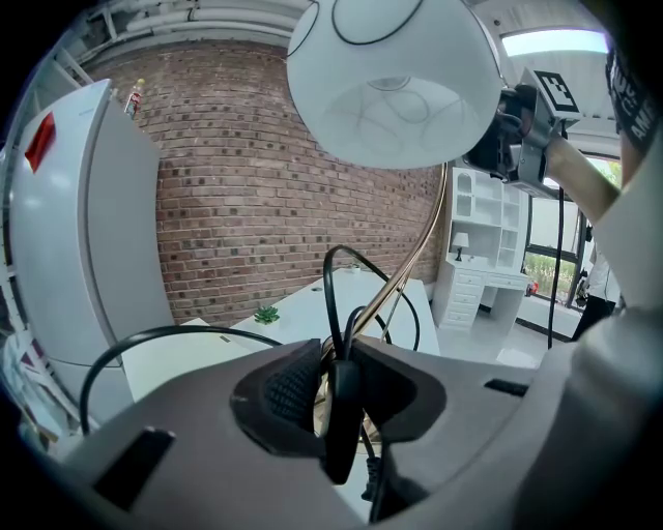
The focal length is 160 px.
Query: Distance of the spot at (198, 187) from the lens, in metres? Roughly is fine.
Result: 0.66 m, roughly.
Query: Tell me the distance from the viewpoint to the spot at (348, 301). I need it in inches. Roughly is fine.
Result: The spot at (348, 301) sits about 27 in away.
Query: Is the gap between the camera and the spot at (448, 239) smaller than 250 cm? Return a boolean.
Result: true
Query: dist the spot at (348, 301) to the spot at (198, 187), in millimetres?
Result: ~1005 mm
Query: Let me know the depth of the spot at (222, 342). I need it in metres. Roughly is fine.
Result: I'd say 0.30 m.
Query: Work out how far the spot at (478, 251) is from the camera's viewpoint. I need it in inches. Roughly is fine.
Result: About 67 in from the camera.
